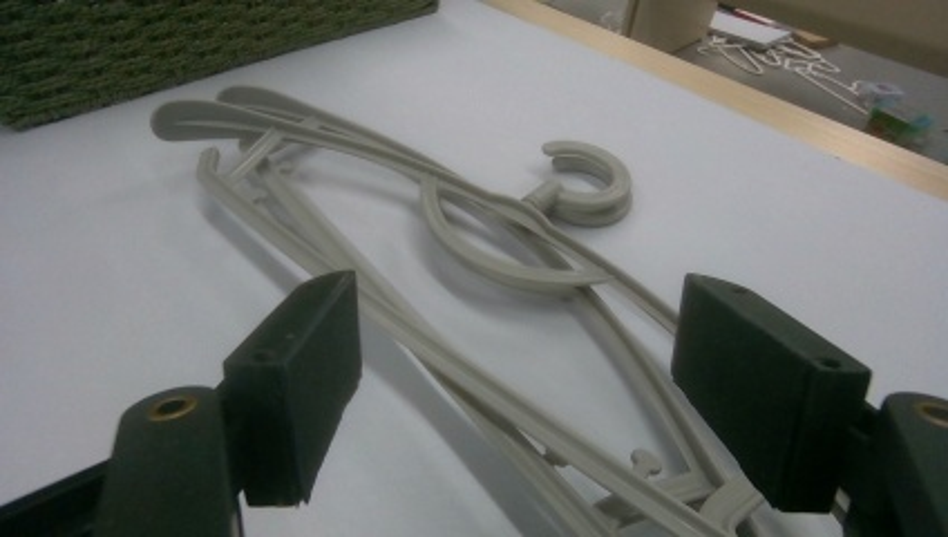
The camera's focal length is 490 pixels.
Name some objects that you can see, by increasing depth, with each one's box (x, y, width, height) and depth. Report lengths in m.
- gray plastic hanger: [152, 87, 610, 448]; 0.186 m
- green woven basket: [0, 0, 438, 130]; 0.333 m

